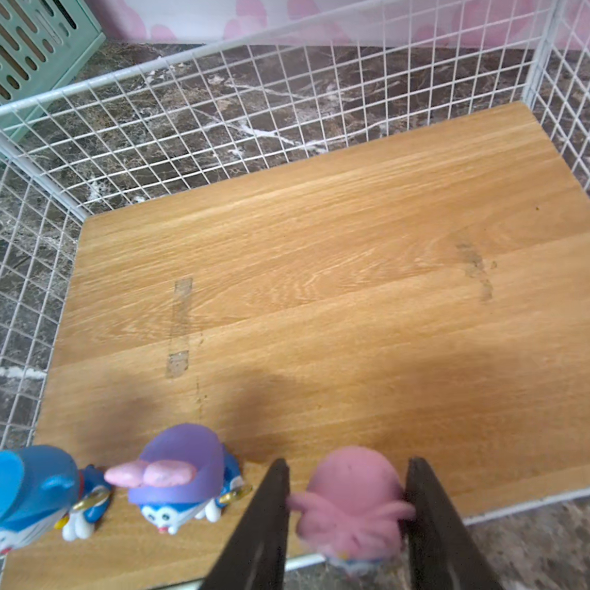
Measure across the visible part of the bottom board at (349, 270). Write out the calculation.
Real size ≈ 16.7 cm
Endpoints: (321, 155), (399, 470)
Apparent size = √((399 - 321)² + (470 - 155)²) = 325 px
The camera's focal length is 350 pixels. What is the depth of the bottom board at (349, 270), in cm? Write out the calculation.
Distance = focal length × real size / apparent size = 350 × 16.7 / 325 = 18.0 cm
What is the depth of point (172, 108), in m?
0.288
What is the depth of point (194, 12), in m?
0.345
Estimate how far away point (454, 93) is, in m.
0.247
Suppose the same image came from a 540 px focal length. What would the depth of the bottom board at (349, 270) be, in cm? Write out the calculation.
Distance = focal length × real size / apparent size = 540 × 16.7 / 325 = 27.7 cm
